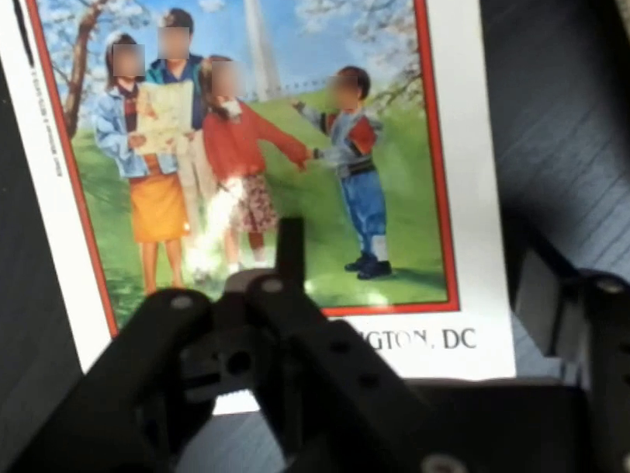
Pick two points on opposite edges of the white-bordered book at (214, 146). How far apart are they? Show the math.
Physical span ≈ 14.3 cm
Edges: (25, 146), (491, 146)
Span in pixels = 491 - 25 = 466 px
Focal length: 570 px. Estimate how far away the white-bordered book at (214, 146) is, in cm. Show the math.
Depth = focal length × physical span / span in pixels = 570 × 14.3 / 466 = 17.5 cm
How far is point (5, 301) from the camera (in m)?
0.197
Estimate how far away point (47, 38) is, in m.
0.173
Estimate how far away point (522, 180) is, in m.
0.164
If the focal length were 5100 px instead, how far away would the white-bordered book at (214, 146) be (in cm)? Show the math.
Depth = focal length × physical span / span in pixels = 5100 × 14.3 / 466 = 156.5 cm
